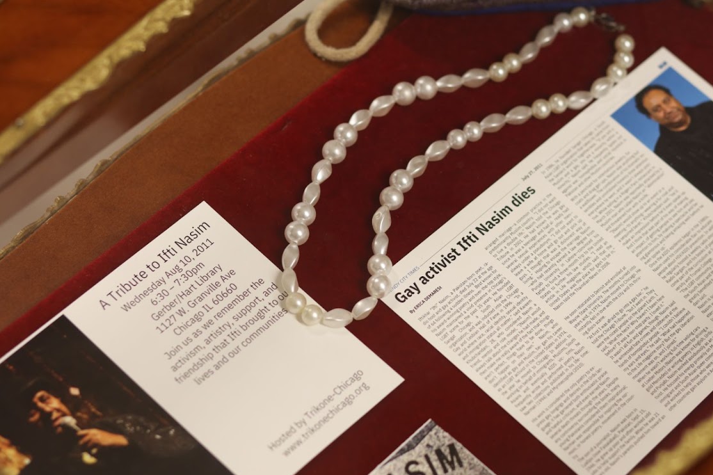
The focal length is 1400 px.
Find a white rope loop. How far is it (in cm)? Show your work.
Location: (361, 42)
Endpoints: (305, 39), (392, 15)
Apparent span = √((392 − 305)² + (39 − 15)²) = 90 px
Real span ≈ 5.7 cm
Distance from the camera = focal length × real span ÷ apparent span = 1400 × 5.7 ÷ 90 = 88.7 cm
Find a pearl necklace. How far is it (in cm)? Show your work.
Location: (430, 155)
Endpoints: (280, 280), (602, 13)
Apparent span = √((602 − 280)² + (280 − 13)²) = 418 px
Real span ≈ 25.9 cm
Distance from the camera = focal length × real span ÷ apparent span = 1400 × 25.9 ÷ 418 = 86.7 cm
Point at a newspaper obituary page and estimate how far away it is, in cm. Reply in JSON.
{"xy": [627, 266], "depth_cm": 84.3}
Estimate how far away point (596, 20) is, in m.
0.914
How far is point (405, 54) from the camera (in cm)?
89.3
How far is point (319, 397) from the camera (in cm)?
79.7
